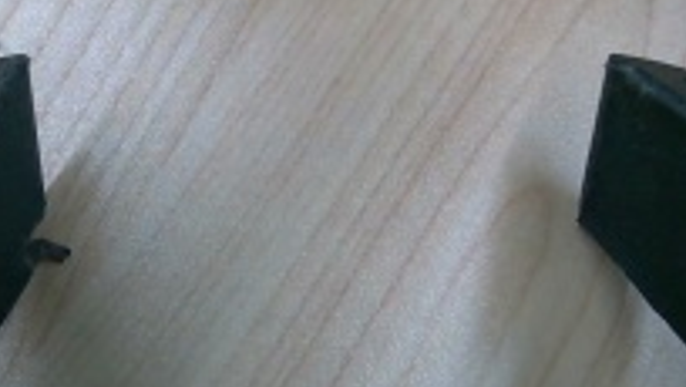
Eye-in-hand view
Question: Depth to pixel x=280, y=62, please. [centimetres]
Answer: 11.0

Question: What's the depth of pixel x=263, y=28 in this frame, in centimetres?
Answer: 11.1

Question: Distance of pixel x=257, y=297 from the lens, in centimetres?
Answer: 9.8

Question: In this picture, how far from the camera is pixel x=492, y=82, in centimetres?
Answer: 11.2

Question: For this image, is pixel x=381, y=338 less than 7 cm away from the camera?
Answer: nope

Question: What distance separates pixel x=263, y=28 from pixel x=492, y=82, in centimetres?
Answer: 3.6

